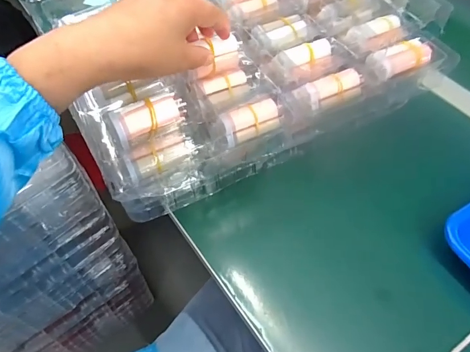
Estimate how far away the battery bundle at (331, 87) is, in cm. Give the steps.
Opposite edges: (295, 103), (362, 78)
Physical size ≈ 7.6 cm
Apparent size = √((362 − 295)² + (103 − 78)²) = 72 px
Focal length ≈ 360 px
Depth = focal length × physical size ÷ apparent size = 360 × 7.6 ÷ 72 = 38.0 cm
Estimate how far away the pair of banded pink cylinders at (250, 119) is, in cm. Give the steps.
Opposite edges: (224, 130), (279, 109)
Physical size ≈ 6.0 cm
Apparent size = √((279 − 224)² + (130 − 109)²) = 59 px
Depth = focal length × physical size ÷ apparent size = 360 × 6.0 ÷ 59 = 36.6 cm
